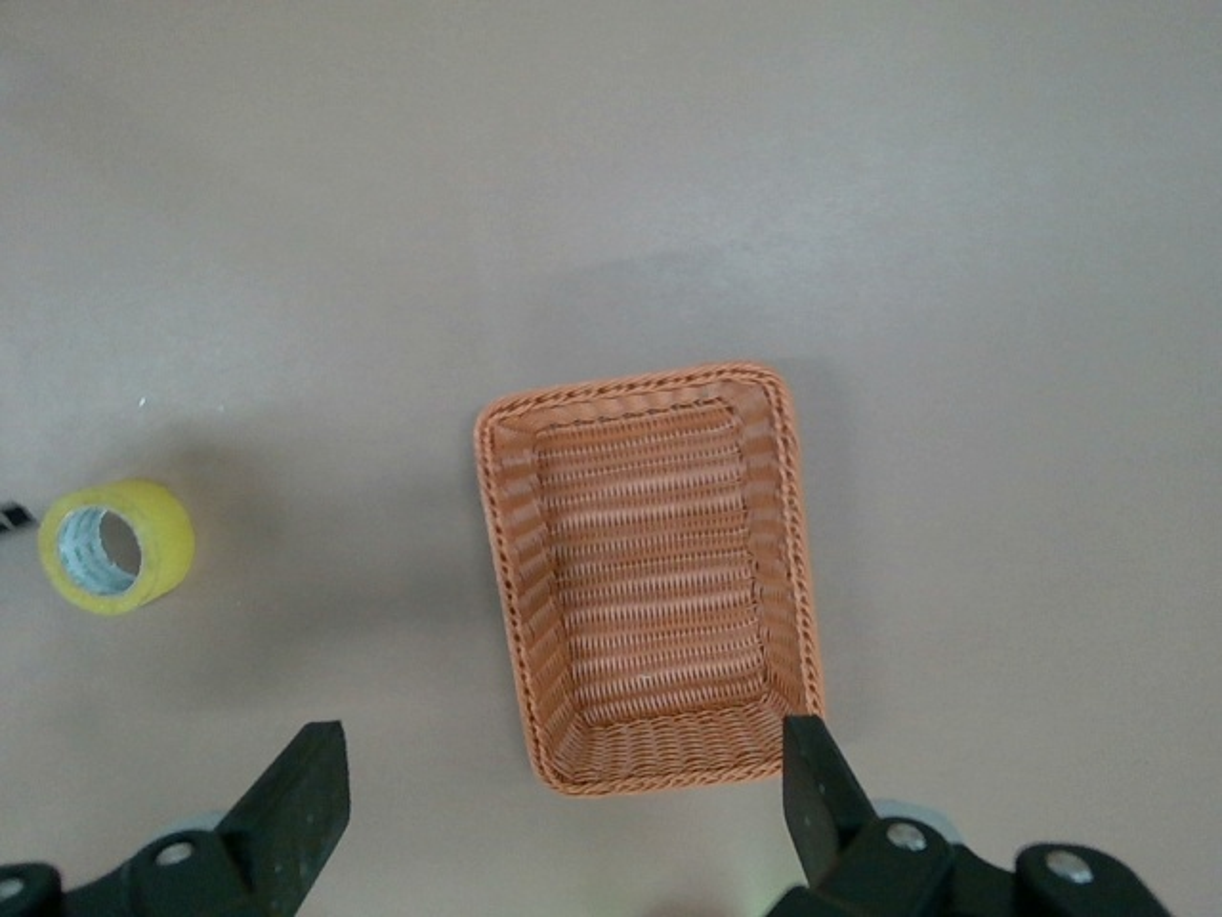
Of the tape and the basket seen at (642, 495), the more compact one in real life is the tape.
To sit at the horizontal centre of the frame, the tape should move right.
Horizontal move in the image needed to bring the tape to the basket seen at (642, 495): right.
